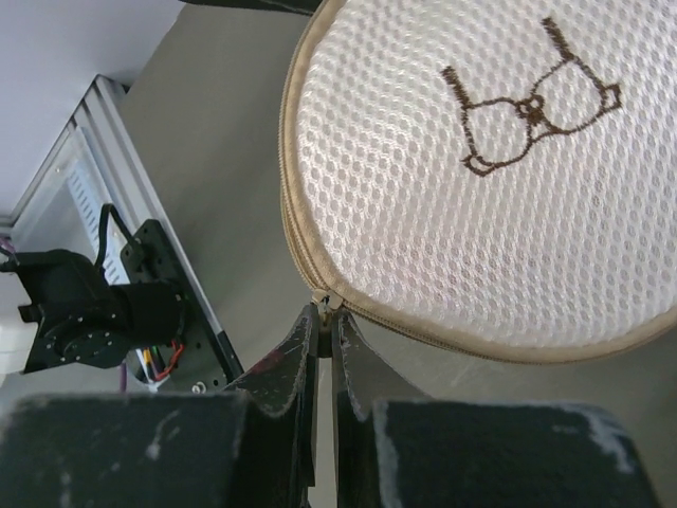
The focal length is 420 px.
Depth of the surface at (650, 297) from the viewer? -> around 5.0 inches
Depth of the surface at (478, 422) from the viewer? -> around 1.3 inches
Depth of the surface at (498, 93) from the viewer? -> around 5.1 inches
